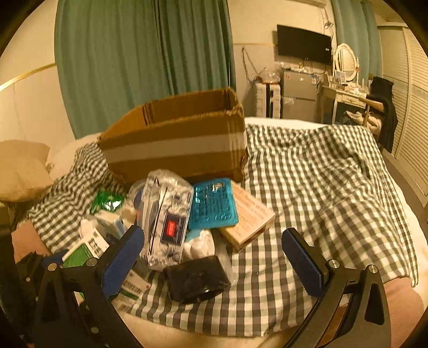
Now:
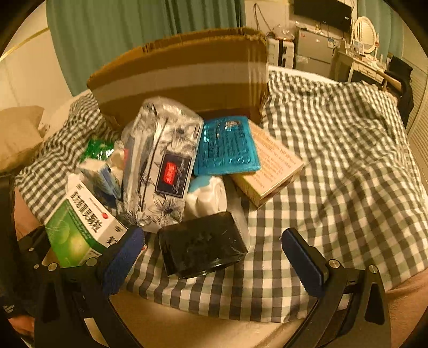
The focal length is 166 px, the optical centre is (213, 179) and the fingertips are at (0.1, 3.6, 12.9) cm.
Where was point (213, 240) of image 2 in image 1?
[204, 275]
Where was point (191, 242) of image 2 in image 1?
[187, 276]
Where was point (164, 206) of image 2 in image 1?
[167, 251]
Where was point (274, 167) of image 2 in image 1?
[250, 220]
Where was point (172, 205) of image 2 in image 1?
[173, 251]
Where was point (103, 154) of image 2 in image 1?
[111, 205]
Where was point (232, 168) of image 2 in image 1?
[217, 223]
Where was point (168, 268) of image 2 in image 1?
[171, 295]
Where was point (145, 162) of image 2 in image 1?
[153, 221]
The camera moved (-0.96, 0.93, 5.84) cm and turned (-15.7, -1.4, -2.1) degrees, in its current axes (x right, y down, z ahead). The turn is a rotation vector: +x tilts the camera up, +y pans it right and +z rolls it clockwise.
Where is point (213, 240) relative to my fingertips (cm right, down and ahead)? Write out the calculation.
Match in image 1: (204, 275)
Lens distortion: too large to triangulate
Depth: about 12.8 cm
Right of the camera: about 0.0 cm
Down from the camera: about 4.9 cm
From the fingertips = (right, down, depth) - fingertips = (0.0, 4.9, 12.8) - (0.1, 3.6, 12.9) = (-0.1, 1.3, -0.1) cm
Between the fingers? maybe
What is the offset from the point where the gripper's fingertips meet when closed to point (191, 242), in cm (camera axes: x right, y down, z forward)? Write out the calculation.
Match in image 1: (187, 276)
Lens distortion: too large to triangulate
Depth: about 12.7 cm
Right of the camera: about -1.8 cm
Down from the camera: about 5.1 cm
From the fingertips = (right, down, depth) - fingertips = (-1.8, 5.1, 12.7) - (0.1, 3.6, 12.9) = (-1.9, 1.5, -0.2) cm
Between the fingers? maybe
